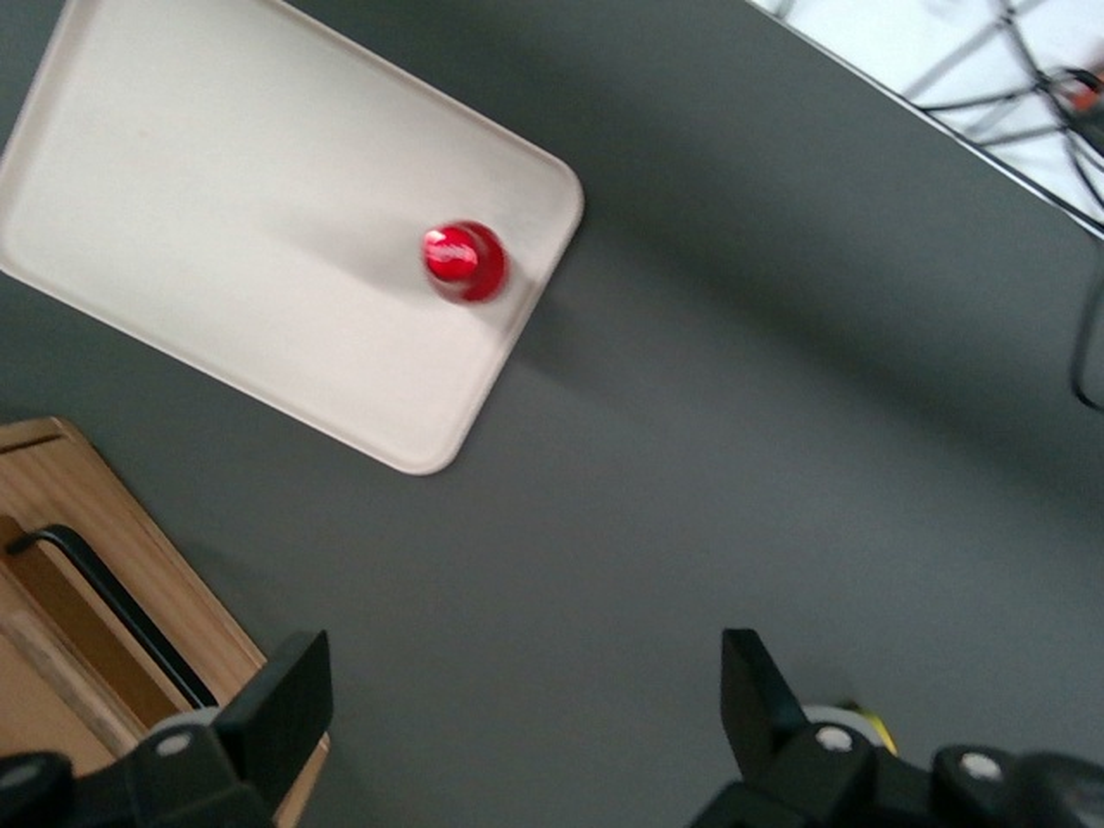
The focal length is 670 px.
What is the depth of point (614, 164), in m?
0.51
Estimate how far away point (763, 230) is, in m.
0.52
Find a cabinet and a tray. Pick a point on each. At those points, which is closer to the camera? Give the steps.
Cabinet: pixel (78, 604), depth ≈ 41.4 cm
Tray: pixel (207, 225), depth ≈ 49.4 cm
Depths: 41.4 < 49.4
Answer: cabinet
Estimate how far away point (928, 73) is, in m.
0.51
